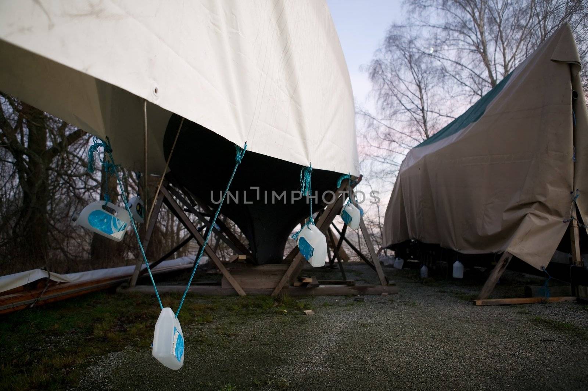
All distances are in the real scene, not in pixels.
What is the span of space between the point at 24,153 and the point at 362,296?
4977 millimetres

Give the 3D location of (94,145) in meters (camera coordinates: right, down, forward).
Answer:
(-1.37, -0.34, 2.37)

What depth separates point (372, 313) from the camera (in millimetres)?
2814

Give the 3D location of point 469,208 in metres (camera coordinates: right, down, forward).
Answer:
(2.04, 0.15, 3.98)

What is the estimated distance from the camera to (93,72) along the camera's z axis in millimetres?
1069

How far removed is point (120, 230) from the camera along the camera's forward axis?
2.36 meters

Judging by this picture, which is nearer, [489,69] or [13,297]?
[13,297]

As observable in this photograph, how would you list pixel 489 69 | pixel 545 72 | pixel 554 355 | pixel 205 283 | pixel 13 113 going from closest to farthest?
1. pixel 554 355
2. pixel 545 72
3. pixel 205 283
4. pixel 13 113
5. pixel 489 69

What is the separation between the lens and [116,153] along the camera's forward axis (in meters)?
2.79

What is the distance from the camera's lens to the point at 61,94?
5.93 ft

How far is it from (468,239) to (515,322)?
1.73m

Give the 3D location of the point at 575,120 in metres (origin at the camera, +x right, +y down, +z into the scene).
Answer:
(2.52, -0.67, 3.06)

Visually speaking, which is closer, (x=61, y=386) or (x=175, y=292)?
(x=61, y=386)

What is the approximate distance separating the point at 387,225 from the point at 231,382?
574cm

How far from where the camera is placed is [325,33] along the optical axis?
3.28 meters

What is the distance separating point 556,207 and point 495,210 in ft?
1.95

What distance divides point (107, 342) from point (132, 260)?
474 cm

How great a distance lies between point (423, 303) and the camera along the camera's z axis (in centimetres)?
313

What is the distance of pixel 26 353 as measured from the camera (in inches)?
72.9

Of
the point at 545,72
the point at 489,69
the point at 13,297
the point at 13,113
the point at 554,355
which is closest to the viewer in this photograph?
the point at 554,355

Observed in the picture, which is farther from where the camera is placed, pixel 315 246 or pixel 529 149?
pixel 529 149

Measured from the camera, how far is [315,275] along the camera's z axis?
5.55 metres

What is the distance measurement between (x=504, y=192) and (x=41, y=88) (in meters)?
3.90
